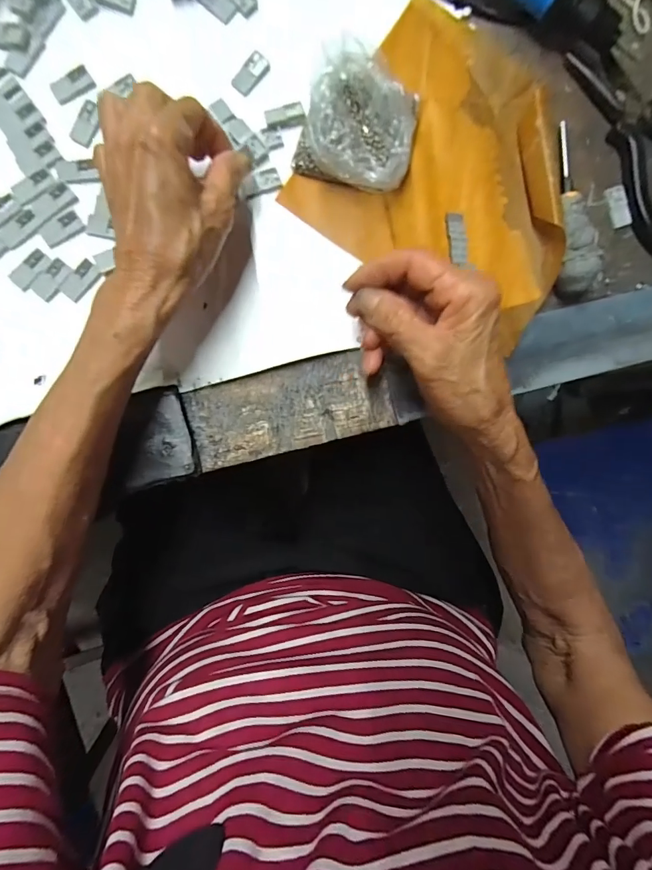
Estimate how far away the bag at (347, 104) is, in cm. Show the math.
Opposite edges: (355, 38), (320, 179)
True size ~ 9.5 cm
Size in pixels = sqrt((355 - 320)**2 + (179 - 38)**2) = 145 px
Focal length ~ 420 px
Depth = focal length * true size / size in pixels = 420 * 9.5 / 145 = 27.5 cm
